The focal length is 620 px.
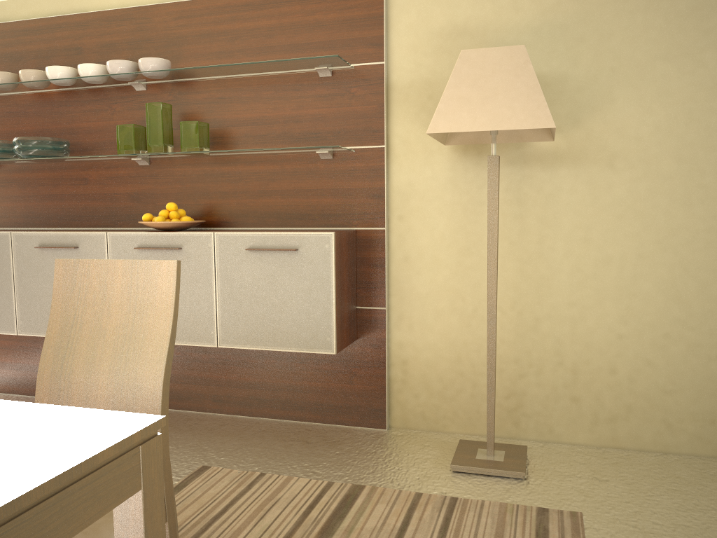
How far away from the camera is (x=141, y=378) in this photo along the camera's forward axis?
1488 mm

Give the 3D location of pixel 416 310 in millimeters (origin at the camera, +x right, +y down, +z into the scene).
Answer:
(293, 211, 3147)

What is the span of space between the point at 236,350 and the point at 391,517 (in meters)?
1.45

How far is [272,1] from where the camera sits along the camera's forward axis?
125 inches

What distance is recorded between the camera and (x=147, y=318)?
153 cm

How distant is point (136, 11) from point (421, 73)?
1.63 meters

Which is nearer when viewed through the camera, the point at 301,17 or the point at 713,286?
the point at 713,286

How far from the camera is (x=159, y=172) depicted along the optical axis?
3.45 metres

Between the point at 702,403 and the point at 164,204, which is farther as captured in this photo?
the point at 164,204

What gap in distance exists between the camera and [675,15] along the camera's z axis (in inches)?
106

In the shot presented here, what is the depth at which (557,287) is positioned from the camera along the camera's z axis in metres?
2.94

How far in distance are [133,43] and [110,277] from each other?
7.63 ft

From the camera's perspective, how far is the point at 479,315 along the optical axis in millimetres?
3059

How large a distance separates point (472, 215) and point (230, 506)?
5.57 ft

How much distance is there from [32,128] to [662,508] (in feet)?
12.4

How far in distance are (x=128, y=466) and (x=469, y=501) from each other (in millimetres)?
1755

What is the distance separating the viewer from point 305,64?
2.99 metres

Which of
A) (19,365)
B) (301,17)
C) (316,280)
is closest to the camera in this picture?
(316,280)

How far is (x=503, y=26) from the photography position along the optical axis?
2902 mm

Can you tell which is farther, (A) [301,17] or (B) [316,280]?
(A) [301,17]

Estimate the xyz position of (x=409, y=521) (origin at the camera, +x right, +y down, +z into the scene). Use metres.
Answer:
(0.19, 0.92, 2.27)

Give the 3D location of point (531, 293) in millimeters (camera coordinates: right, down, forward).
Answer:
(831, 119, 2978)

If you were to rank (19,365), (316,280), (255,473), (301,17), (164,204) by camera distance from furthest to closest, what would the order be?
(19,365)
(164,204)
(301,17)
(316,280)
(255,473)
